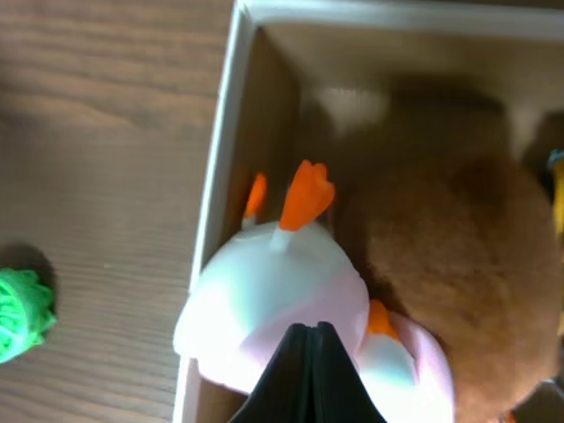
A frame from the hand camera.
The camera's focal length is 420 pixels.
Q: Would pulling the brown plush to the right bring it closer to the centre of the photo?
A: No.
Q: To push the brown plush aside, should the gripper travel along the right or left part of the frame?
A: Right.
